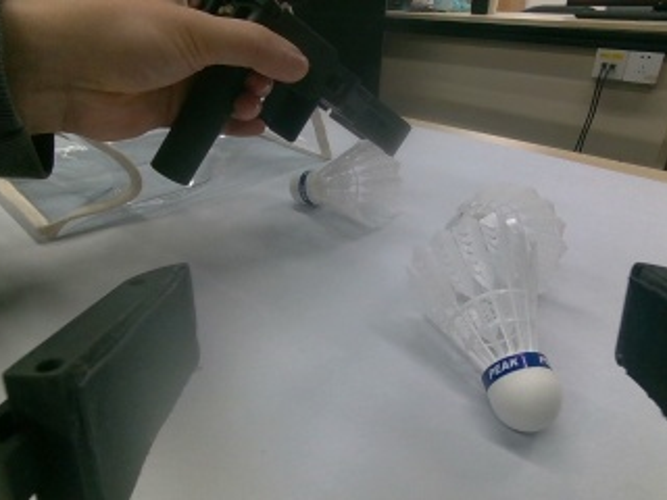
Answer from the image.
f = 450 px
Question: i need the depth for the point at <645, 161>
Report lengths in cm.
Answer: About 132.7 cm from the camera.

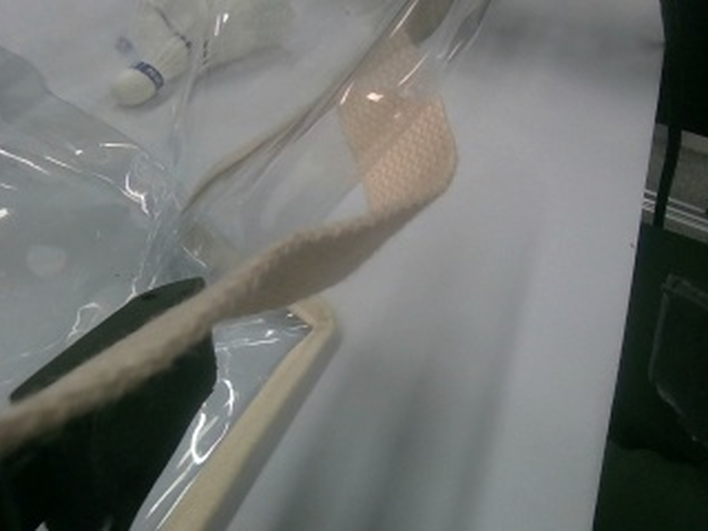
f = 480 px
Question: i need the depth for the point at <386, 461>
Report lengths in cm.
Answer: About 15.7 cm from the camera.

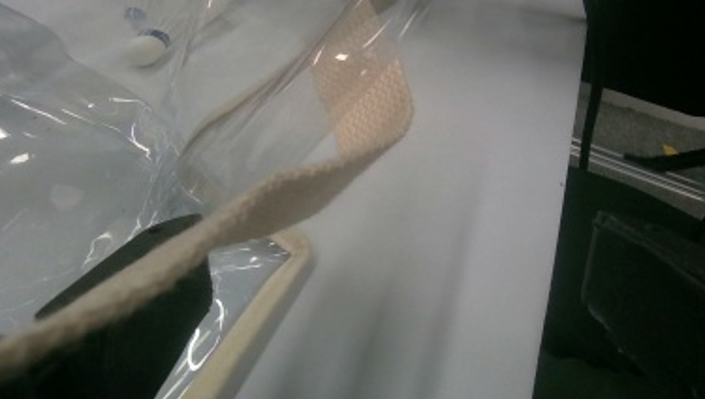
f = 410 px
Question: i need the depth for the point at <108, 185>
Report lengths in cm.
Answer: About 19.4 cm from the camera.

